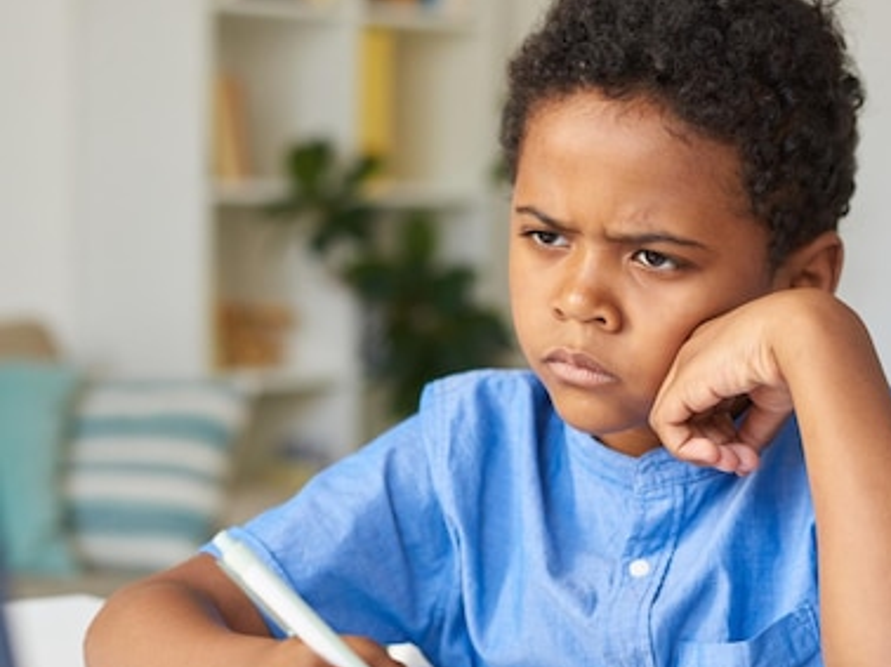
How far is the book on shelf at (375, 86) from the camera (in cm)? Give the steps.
Edge pixels: (377, 28), (377, 160)
Actual size ≈ 28.7 cm
Size in pixels = 160 − 28 = 132 px
Focal length ≈ 2220 px
Distance = focal length × actual size / size in pixels = 2220 × 28.7 / 132 = 482.7 cm
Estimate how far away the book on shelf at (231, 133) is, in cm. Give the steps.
Edge pixels: (224, 70), (233, 181)
Actual size ≈ 23.1 cm
Size in pixels = √((233 − 224)² + (181 − 70)²) = 111 px
Distance = focal length × actual size / size in pixels = 2220 × 23.1 / 111 = 462.0 cm
